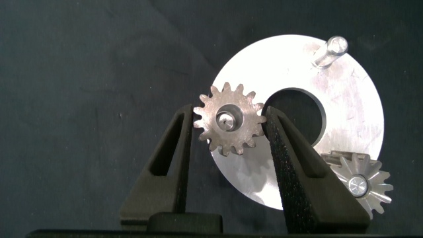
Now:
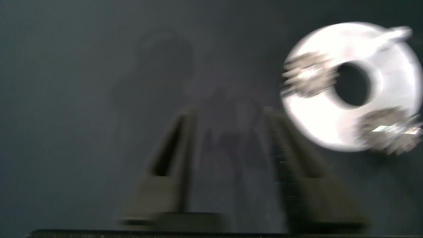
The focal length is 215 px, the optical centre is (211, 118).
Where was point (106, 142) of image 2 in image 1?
out of view
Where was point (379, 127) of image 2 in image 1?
hidden
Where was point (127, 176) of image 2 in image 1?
out of view
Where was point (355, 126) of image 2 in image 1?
hidden
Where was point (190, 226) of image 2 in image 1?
on the gripper
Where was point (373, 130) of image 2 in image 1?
hidden
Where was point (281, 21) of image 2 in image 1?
[195, 45]
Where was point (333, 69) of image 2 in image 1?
[271, 99]
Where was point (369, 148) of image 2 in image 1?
hidden
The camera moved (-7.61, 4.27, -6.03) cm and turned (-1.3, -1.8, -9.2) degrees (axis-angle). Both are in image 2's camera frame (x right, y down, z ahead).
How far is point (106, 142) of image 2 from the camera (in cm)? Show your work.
Same point in image 1: out of view, so can't triangulate
Depth by eye ≈ 24.2 cm
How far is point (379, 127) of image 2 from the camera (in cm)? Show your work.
Same point in image 1: hidden, so can't triangulate
Depth by eye ≈ 20.1 cm
